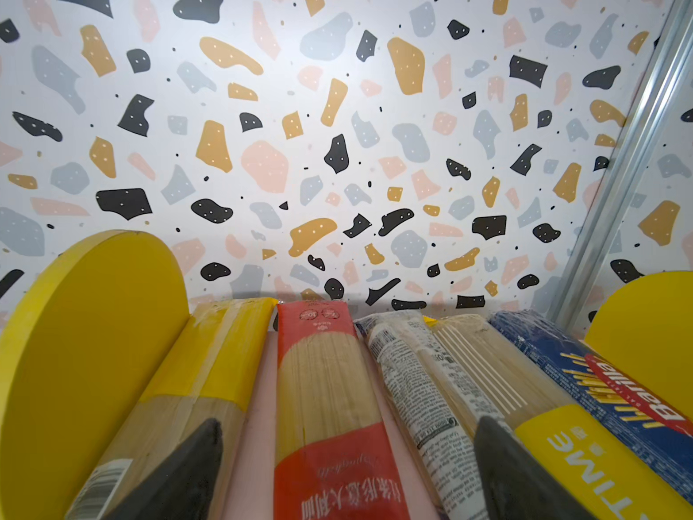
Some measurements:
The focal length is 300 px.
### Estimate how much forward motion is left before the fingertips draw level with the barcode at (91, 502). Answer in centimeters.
approx. 2.6 cm

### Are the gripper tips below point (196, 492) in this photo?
no

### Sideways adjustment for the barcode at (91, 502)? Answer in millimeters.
134 mm to the left

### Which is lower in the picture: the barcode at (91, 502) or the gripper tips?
the barcode at (91, 502)

